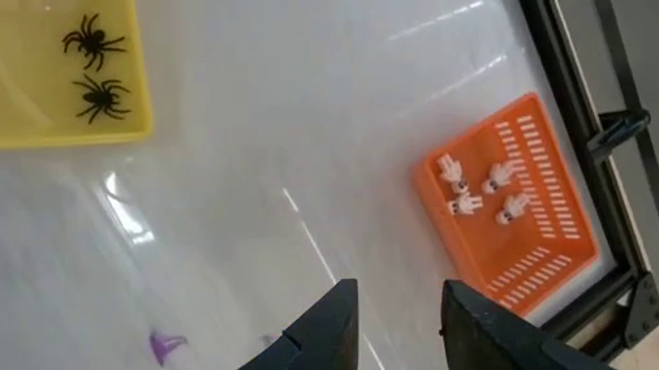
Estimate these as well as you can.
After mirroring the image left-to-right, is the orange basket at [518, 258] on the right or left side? left
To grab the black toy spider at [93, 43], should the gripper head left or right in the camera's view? left
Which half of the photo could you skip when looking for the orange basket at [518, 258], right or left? left
